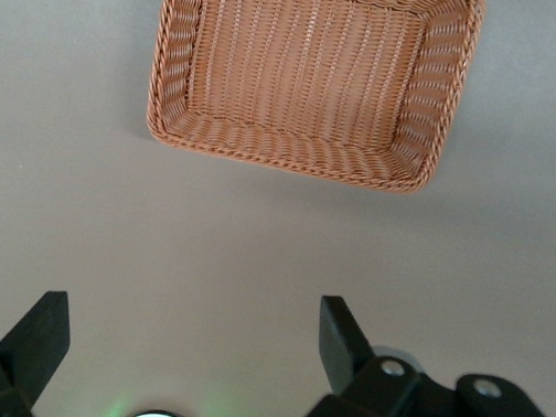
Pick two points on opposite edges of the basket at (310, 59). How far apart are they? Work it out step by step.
Physical size ~ 34.2 cm
Opposite edges: (159, 27), (460, 91)
Apparent size = sqrt((460 - 159)**2 + (91 - 27)**2) = 308 px
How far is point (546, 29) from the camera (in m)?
0.52
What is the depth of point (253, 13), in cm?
52.0
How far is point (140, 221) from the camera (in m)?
0.59
